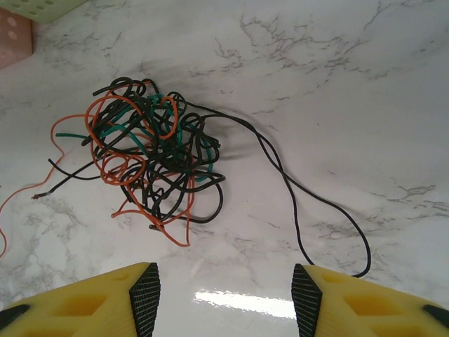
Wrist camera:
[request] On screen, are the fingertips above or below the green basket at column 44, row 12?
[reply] below
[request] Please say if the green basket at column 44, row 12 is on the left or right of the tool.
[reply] left
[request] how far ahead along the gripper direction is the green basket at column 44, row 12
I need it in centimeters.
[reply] ~26.5 cm
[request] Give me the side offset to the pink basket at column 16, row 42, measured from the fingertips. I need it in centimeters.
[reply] left: 23.6 cm
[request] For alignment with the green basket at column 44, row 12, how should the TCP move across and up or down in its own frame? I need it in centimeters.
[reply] left: 19.4 cm, up: 9.6 cm
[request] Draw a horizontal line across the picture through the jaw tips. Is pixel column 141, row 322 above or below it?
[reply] below
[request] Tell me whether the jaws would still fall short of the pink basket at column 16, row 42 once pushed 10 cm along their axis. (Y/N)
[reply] Y
